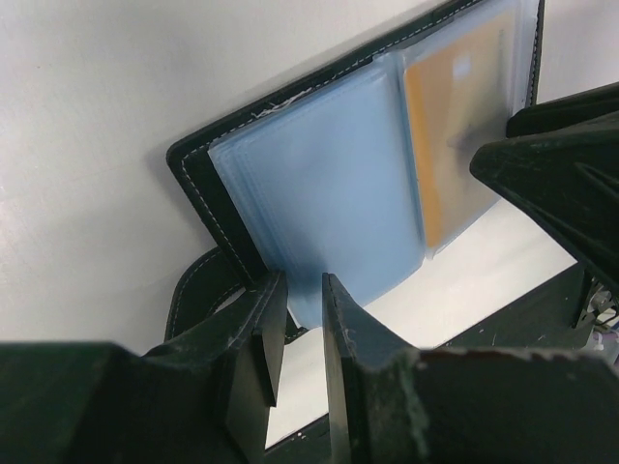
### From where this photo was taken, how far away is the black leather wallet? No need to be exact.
around 14 cm

